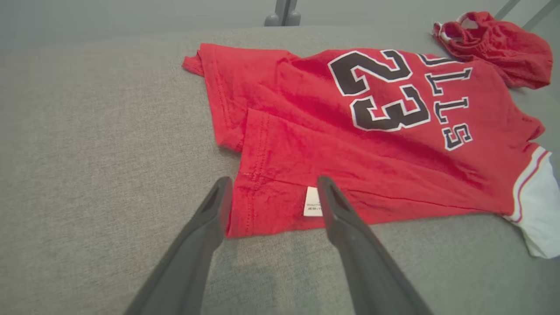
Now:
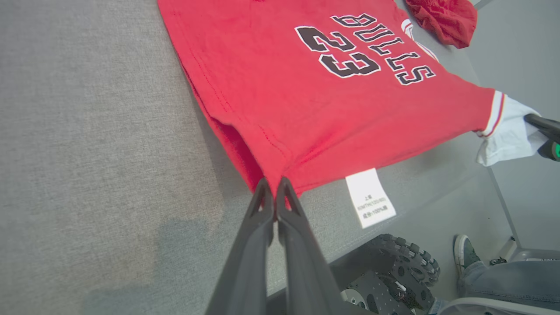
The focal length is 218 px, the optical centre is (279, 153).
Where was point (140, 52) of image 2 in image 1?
[129, 215]
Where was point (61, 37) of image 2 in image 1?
[46, 213]
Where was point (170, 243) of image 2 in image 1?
out of view
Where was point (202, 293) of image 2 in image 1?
out of view
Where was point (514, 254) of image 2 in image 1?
out of view
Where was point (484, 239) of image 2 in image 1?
out of view
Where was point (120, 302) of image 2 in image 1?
out of view
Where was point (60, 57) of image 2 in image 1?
[41, 240]
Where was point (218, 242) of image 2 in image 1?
out of view
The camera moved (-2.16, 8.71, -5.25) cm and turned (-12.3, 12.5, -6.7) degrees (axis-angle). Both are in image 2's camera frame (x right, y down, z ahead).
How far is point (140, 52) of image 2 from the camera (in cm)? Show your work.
Match in image 1: (129, 215)
Lens distortion: small
With the camera's turn undone = (129, 215) rotated by (12.3, -12.5, 6.7) degrees = (47, 150)
Shift in y = 150 - 52 = 98 px
Pixels from centre = 150 - 153 = -3 px
Depth = (focal length * move down - pixels from centre * move ahead) / shift = (218 * 8.71 - (-3) * (-5.25)) / 98 = (1898.78 - 15.75) / 98 = 1883.03 / 98 = 19.2 cm
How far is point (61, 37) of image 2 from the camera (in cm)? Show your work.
Match in image 1: (46, 213)
Lens distortion: too large to triangulate
Estimated depth: about 16.1 cm
